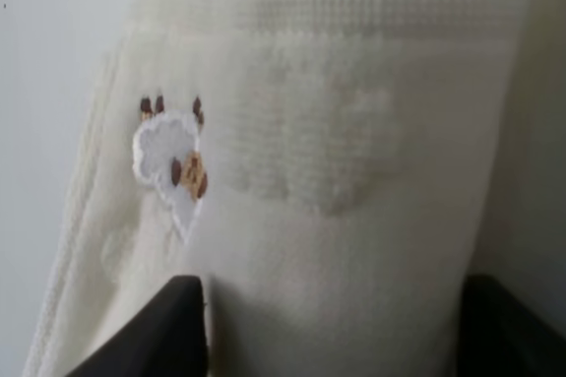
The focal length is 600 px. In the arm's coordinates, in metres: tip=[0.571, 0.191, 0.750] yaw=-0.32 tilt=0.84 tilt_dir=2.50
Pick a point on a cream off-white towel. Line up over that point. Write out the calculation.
Cream off-white towel: pixel (345, 69)
Going straight down, the gripper lands at: (324, 292)
Gap right in the picture ≈ 0.016 m
Gap up in the picture ≈ 0.045 m
Picture right, in the arm's axes = (cos(yaw), sin(yaw)) = (cos(-0.32), sin(-0.32)) = (0.949, -0.315)
Picture up, in the arm's axes = (-sin(yaw), cos(yaw)) = (0.315, 0.949)
Move = gap right × picture right + gap up × picture up = 0.016 × (0.949, -0.315) + 0.045 × (0.315, 0.949) = (0.029, 0.038) m
New position = tip + move = (0.571, 0.191) + (0.029, 0.038) = (0.600, 0.229) m
Length of the move = √(0.029² + 0.038²) = 0.048 m
Lined up before moving (within 0.02 m)? 0.048 ≥ 0.02, so no
